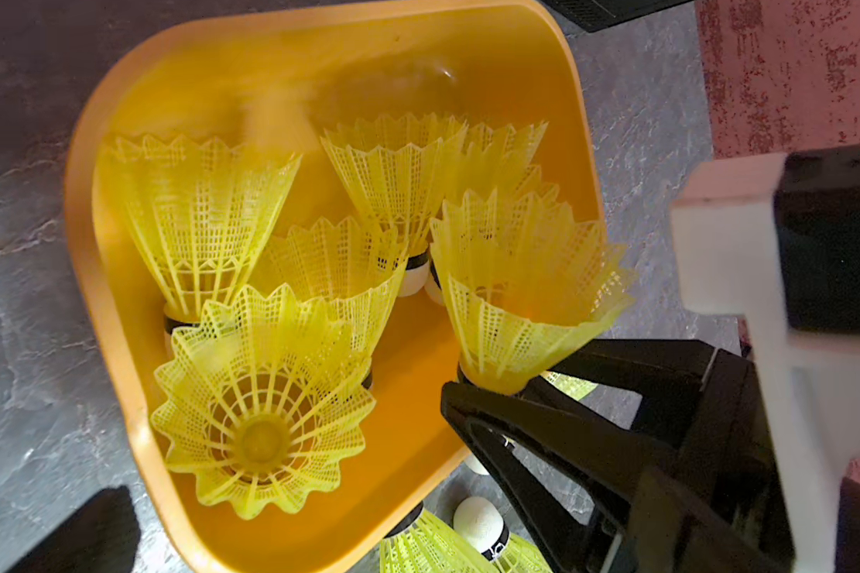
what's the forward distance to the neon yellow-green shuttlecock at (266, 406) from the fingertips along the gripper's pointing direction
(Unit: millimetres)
Approximately 70mm
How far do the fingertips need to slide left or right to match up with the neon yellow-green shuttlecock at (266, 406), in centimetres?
Left 4.1cm
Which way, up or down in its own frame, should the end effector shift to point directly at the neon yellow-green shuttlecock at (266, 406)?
Down
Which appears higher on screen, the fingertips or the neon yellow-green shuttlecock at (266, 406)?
The neon yellow-green shuttlecock at (266, 406)
